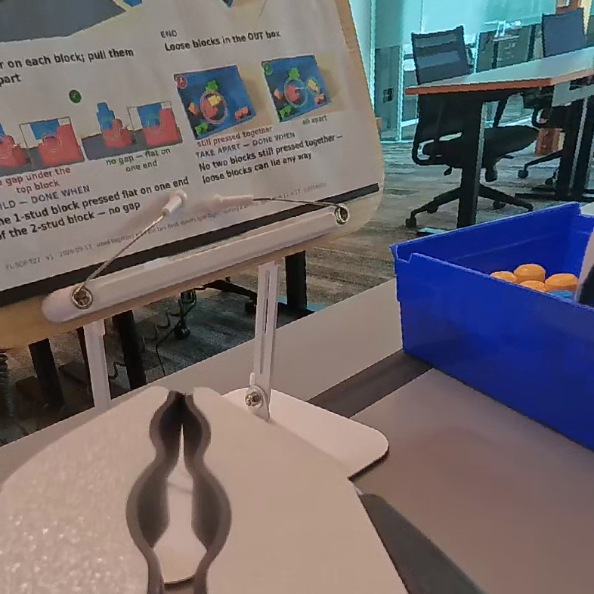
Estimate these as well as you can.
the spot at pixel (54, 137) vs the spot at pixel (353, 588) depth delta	0.252 metres
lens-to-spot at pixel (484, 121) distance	3.543 metres
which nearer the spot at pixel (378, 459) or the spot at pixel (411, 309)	The spot at pixel (378, 459)
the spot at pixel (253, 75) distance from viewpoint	0.416 metres
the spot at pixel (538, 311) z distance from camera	0.463 metres
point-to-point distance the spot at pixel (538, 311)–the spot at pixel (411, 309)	0.148 metres
